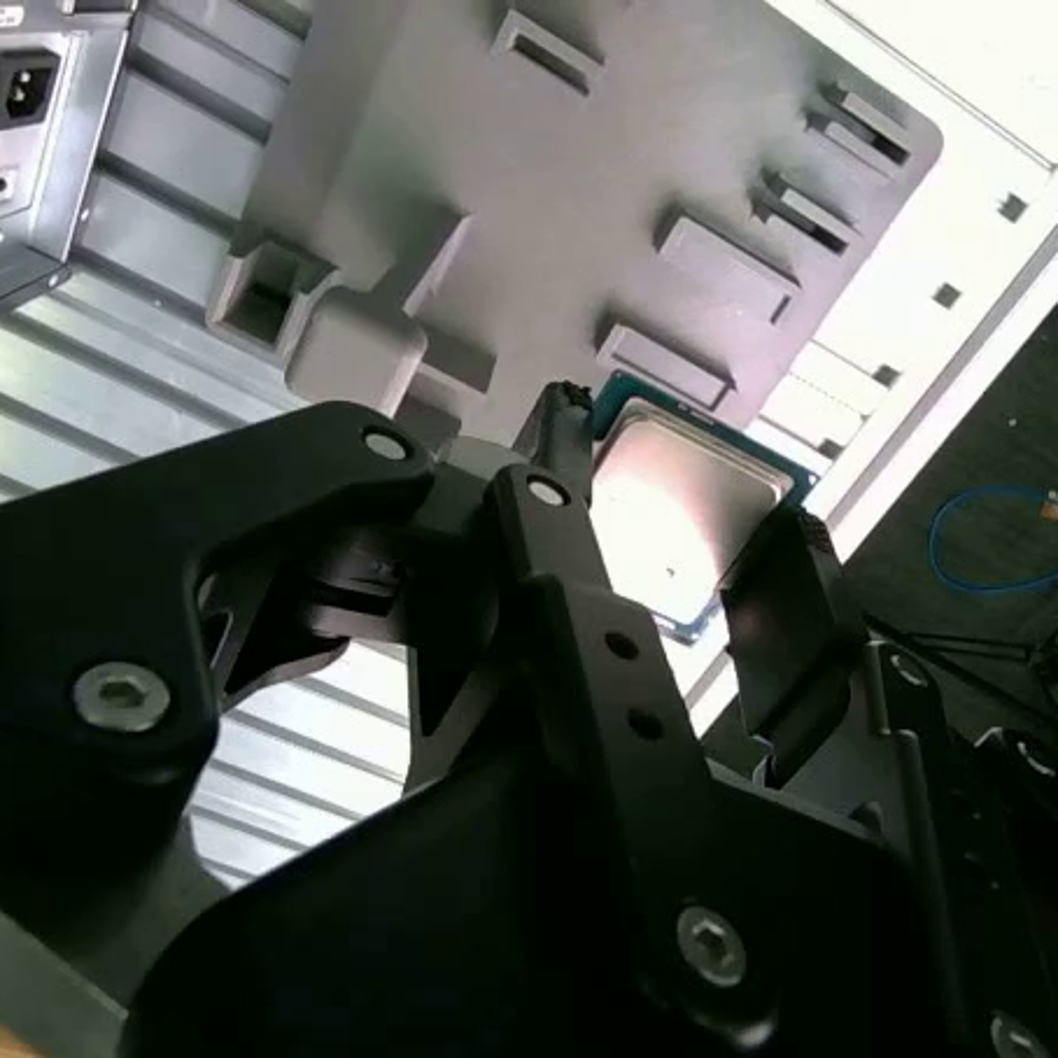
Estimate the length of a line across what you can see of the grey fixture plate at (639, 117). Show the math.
Physical size ≈ 24.6 cm
Opposite edges: (250, 219), (891, 219)
Apparent size = 891 - 250 = 641 px
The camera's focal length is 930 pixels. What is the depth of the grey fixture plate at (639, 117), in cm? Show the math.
Distance from the camera = focal length * physical size / apparent size = 930 * 24.6 / 641 = 35.7 cm
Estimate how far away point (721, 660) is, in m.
0.47
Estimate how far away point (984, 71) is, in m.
0.33
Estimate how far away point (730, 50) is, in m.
0.32
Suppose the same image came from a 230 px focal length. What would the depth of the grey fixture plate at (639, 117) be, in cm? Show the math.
Distance from the camera = focal length * physical size / apparent size = 230 * 24.6 / 641 = 8.8 cm
